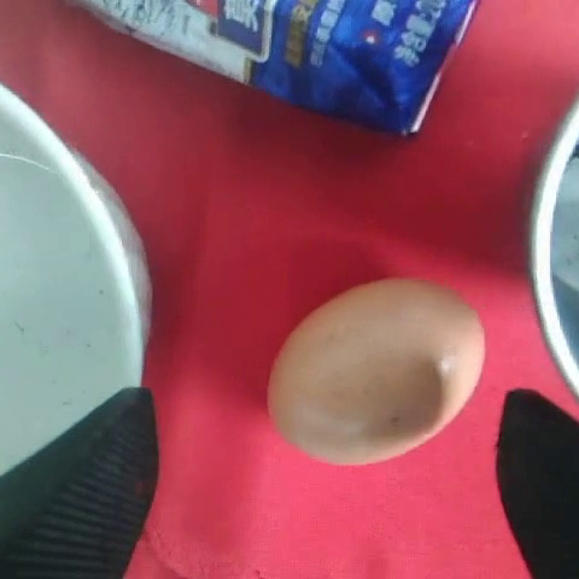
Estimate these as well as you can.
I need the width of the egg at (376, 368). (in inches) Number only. 2.3
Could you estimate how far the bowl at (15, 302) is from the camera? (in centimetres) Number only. 18.3
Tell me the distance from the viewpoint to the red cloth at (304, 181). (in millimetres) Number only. 165
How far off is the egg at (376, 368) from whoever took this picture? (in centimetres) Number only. 13.8
